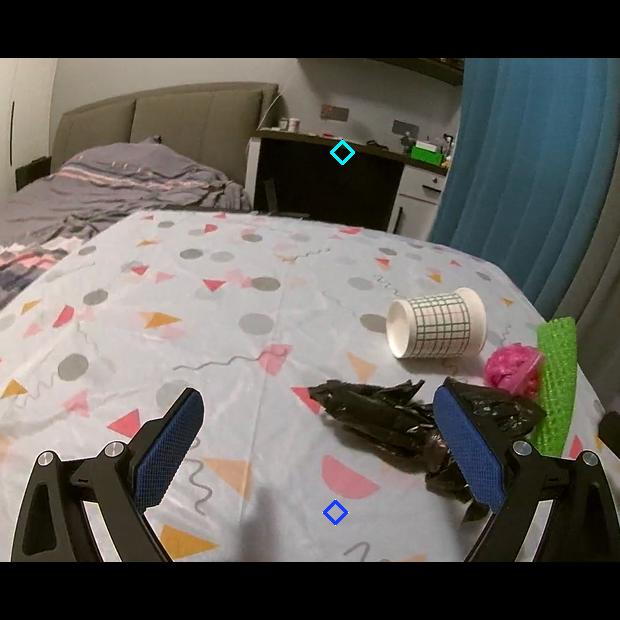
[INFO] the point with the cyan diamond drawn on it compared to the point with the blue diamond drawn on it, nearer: the point with the blue diamond drawn on it
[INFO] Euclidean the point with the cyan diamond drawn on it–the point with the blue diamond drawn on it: 1441 mm
